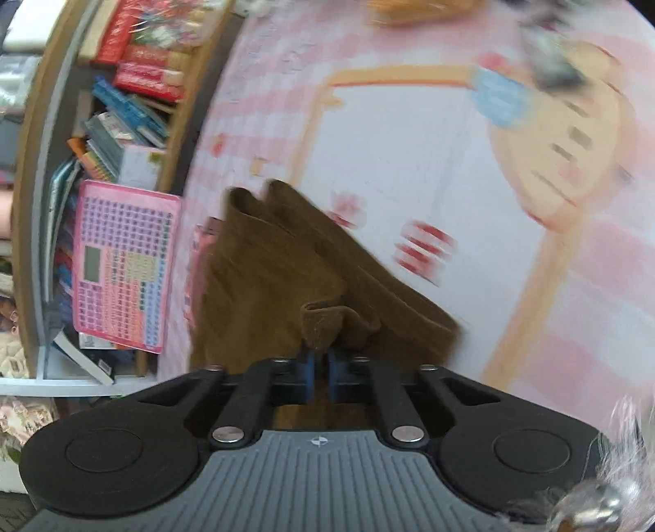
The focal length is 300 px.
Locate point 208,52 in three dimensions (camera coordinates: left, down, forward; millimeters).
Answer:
(190, -386, 409)

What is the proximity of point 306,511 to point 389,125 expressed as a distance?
0.616 ft

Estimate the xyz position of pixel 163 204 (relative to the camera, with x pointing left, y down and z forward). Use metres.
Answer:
(0.264, -0.118, 0.472)

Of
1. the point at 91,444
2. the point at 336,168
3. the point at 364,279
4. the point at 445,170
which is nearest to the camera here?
the point at 91,444

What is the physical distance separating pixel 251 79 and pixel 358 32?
18.3 centimetres

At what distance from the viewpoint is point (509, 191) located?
11.5 centimetres

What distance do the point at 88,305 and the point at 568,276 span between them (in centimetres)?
68.8

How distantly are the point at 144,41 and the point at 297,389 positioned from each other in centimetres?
68.1

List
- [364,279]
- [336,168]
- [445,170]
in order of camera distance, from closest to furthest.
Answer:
[445,170], [364,279], [336,168]

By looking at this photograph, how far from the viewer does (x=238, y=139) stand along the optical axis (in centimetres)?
32.9

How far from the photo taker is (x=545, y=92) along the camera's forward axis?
0.09 metres

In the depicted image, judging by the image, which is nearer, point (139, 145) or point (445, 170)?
point (445, 170)

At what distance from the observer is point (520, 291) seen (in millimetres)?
111

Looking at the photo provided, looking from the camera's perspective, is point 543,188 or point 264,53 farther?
point 264,53

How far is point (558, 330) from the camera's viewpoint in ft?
0.31

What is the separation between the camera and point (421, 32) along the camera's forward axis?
0.14 m

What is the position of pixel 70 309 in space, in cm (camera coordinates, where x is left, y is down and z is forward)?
(54.7, 8.2, 51.5)

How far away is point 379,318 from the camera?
0.14m

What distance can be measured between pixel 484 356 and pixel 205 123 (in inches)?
19.88

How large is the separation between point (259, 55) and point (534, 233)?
37.8 cm

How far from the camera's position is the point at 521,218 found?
4.36 inches

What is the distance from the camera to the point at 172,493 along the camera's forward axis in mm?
37

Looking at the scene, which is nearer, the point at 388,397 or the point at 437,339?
the point at 388,397
